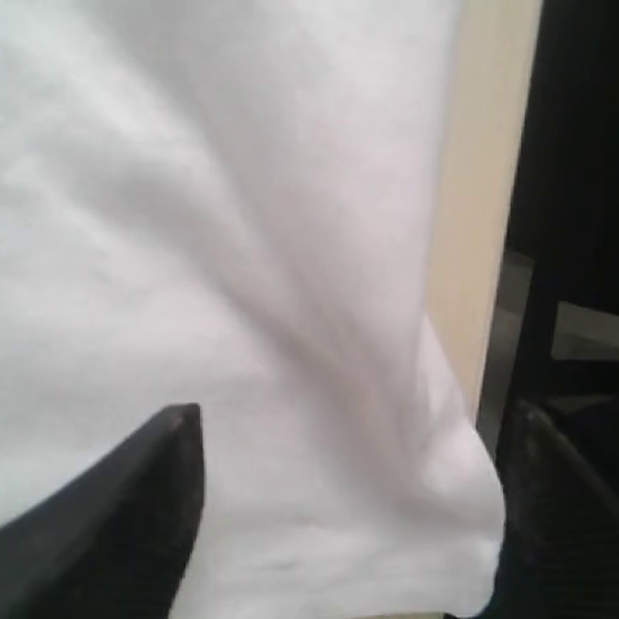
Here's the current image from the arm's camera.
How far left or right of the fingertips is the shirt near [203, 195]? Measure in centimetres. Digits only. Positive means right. -3.2
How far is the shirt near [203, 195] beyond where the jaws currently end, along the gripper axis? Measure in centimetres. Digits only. 2.4
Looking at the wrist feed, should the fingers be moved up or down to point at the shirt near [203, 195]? up
